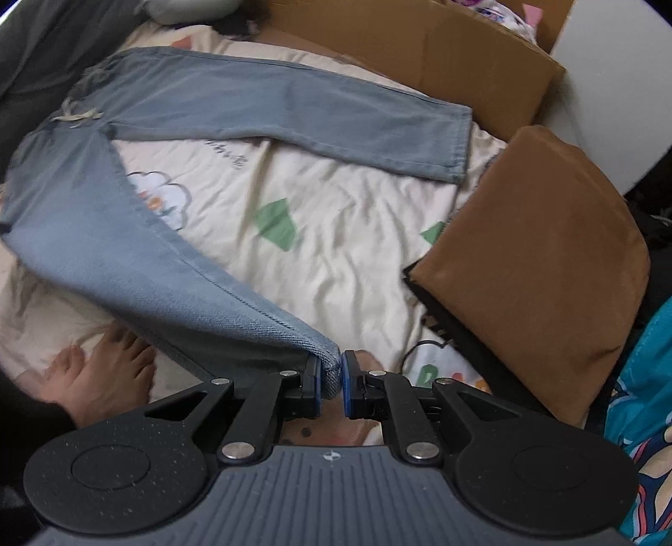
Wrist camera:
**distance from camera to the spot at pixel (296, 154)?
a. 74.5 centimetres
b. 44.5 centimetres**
b

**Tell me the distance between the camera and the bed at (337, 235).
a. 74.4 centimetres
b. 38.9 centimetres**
b

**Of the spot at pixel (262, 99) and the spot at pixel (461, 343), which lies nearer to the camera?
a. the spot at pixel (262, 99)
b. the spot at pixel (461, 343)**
b

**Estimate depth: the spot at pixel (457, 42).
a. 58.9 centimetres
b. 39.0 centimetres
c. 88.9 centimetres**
b

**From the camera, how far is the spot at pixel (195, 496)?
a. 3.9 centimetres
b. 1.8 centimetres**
a

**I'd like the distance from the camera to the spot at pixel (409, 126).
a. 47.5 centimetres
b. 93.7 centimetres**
a

